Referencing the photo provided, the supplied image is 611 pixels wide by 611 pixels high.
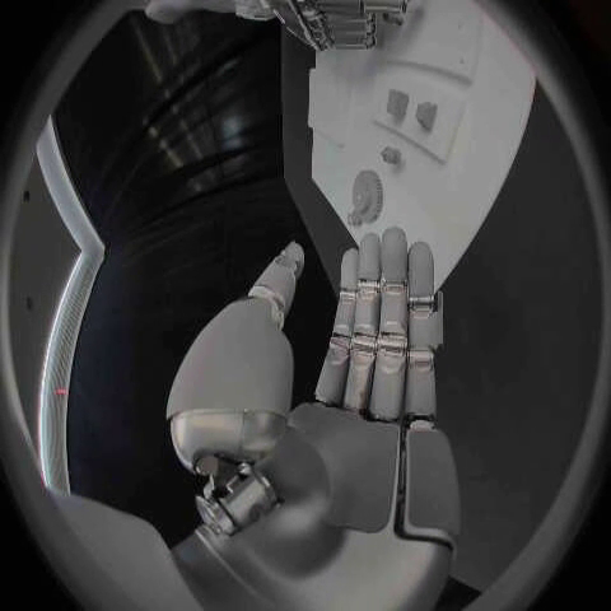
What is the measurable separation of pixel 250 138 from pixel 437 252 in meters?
1.355

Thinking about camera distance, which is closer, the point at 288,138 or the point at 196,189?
the point at 288,138

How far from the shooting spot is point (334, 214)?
34.6 cm

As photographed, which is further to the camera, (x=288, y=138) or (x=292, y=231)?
(x=292, y=231)

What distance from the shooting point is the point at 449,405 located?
0.169 meters

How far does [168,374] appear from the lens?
61.1cm

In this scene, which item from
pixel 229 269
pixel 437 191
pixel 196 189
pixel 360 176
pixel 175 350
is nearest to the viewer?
pixel 437 191

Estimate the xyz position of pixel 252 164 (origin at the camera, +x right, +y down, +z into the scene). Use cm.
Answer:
(-43.0, -88.1, 112.5)

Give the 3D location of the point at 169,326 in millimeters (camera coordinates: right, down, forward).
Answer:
(-695, 78, 703)

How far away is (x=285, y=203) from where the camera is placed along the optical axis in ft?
3.608

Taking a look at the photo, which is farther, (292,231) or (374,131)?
(292,231)

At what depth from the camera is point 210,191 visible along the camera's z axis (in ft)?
3.781

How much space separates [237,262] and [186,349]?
0.436 metres

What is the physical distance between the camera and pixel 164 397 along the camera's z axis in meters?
0.565

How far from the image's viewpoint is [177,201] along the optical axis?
1090 mm

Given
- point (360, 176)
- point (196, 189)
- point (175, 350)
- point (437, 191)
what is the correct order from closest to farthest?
1. point (437, 191)
2. point (360, 176)
3. point (175, 350)
4. point (196, 189)

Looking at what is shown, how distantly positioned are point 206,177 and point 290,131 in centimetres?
102.2

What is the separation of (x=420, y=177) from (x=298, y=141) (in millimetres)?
421

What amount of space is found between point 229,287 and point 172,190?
3.259 ft

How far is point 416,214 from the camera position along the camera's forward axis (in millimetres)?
156

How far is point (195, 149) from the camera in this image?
88.3 centimetres

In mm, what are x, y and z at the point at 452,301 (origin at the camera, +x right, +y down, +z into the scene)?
(153, -5, 146)

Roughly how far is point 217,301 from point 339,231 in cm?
66.5
